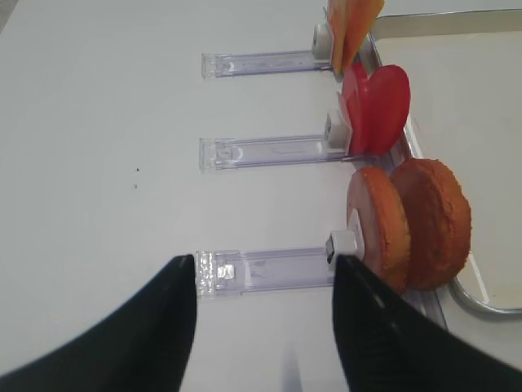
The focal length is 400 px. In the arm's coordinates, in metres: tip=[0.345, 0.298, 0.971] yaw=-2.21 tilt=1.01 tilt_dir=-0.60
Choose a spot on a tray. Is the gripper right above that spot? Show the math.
Tray: at (473, 122)
Where the gripper would land: (281, 386)
Error right in the picture ~ 0.208 m
Error up in the picture ~ 0.241 m
Picture right, in the arm's axes = (cos(yaw), sin(yaw)) = (cos(-2.21), sin(-2.21)) = (-0.597, -0.803)
Picture up, in the arm's axes = (-sin(yaw), cos(yaw)) = (0.803, -0.597)
Move = error right * picture right + error up * picture up = 0.208 * (-0.597, -0.803) + 0.241 * (0.803, -0.597) = (0.069, -0.311) m
Target = tip + move = (0.345, 0.298) + (0.069, -0.311) = (0.414, -0.013) m
Length of the move = sqrt(0.069**2 + (-0.311)**2) = 0.319 m
Lined up (within 0.02 m)? 0.319 >= 0.02, so no
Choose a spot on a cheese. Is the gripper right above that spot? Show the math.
Cheese: at (351, 24)
Where the gripper would land: (281, 386)
Error right in the picture ~ 0.088 m
Error up in the picture ~ 0.327 m
Picture right, in the arm's axes = (cos(yaw), sin(yaw)) = (cos(-2.21), sin(-2.21)) = (-0.597, -0.803)
Picture up, in the arm's axes = (-sin(yaw), cos(yaw)) = (0.803, -0.597)
Move = error right * picture right + error up * picture up = 0.088 * (-0.597, -0.803) + 0.327 * (0.803, -0.597) = (0.210, -0.266) m
Target = tip + move = (0.345, 0.298) + (0.210, -0.266) = (0.555, 0.032) m
Length of the move = sqrt(0.210**2 + (-0.266)**2) = 0.339 m
Lined up (within 0.02 m)? 0.339 >= 0.02, so no
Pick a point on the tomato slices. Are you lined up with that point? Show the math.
Tomato slices: at (377, 107)
Where the gripper would land: (281, 386)
Error right in the picture ~ 0.093 m
Error up in the picture ~ 0.202 m
Picture right, in the arm's axes = (cos(yaw), sin(yaw)) = (cos(-2.21), sin(-2.21)) = (-0.597, -0.803)
Picture up, in the arm's axes = (-sin(yaw), cos(yaw)) = (0.803, -0.597)
Move = error right * picture right + error up * picture up = 0.093 * (-0.597, -0.803) + 0.202 * (0.803, -0.597) = (0.107, -0.195) m
Target = tip + move = (0.345, 0.298) + (0.107, -0.195) = (0.452, 0.103) m
Length of the move = sqrt(0.107**2 + (-0.195)**2) = 0.222 m
Lined up (within 0.02 m)? 0.222 >= 0.02, so no
